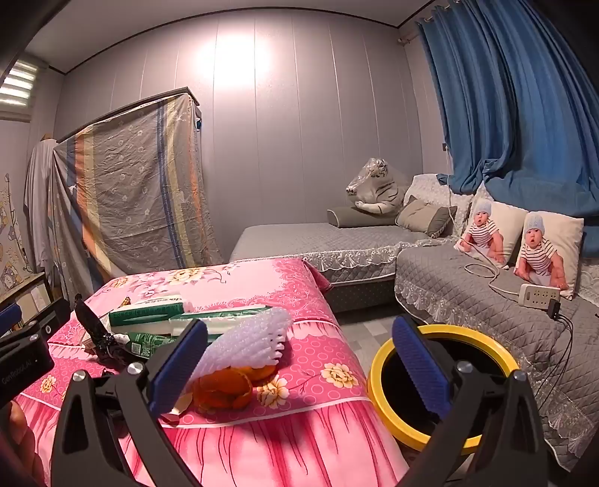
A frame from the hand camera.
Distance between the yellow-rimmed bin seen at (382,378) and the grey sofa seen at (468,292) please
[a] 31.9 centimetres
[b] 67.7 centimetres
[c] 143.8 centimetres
[b]

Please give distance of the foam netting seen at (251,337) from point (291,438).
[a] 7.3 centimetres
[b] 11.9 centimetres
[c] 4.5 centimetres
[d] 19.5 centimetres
[b]

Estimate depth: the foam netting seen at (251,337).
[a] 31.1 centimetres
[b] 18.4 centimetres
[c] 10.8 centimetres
[b]

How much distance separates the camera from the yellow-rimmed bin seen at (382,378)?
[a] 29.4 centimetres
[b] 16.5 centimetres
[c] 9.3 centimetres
[a]

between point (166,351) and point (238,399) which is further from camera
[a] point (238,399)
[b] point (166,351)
[a]

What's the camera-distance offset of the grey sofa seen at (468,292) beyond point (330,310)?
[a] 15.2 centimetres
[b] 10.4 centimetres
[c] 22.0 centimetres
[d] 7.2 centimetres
[c]

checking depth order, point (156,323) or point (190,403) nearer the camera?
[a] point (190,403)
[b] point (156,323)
[a]

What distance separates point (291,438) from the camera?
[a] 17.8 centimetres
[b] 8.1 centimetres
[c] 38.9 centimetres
[a]

